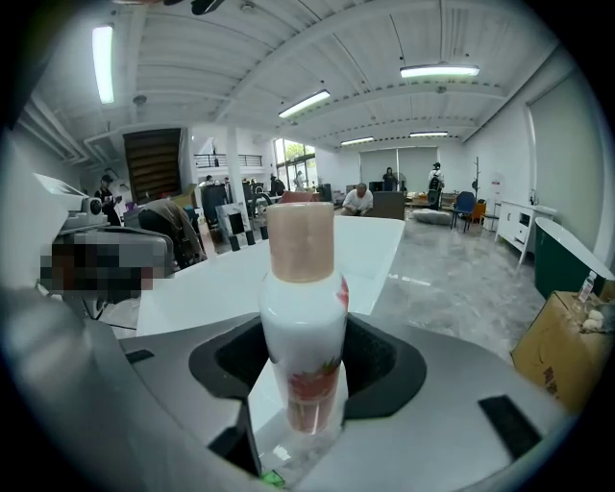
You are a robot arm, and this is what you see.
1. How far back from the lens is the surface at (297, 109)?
87.9 in.
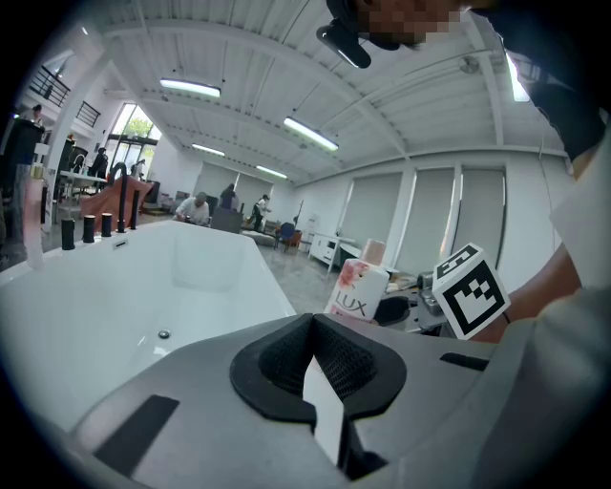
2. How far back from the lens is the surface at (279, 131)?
109.4 in.
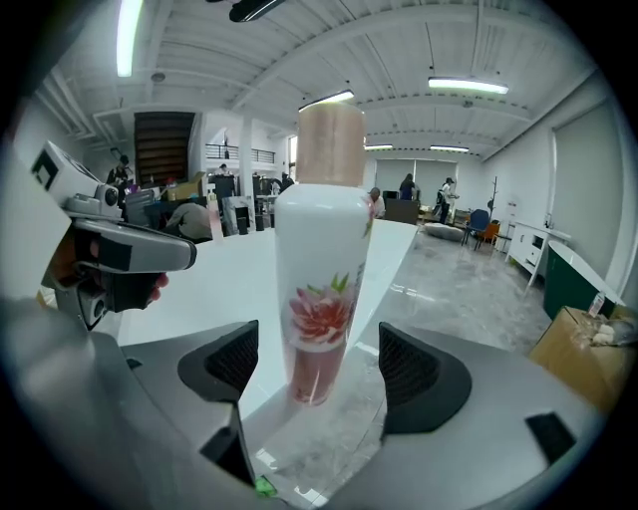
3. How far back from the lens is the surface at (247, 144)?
106.9 in.
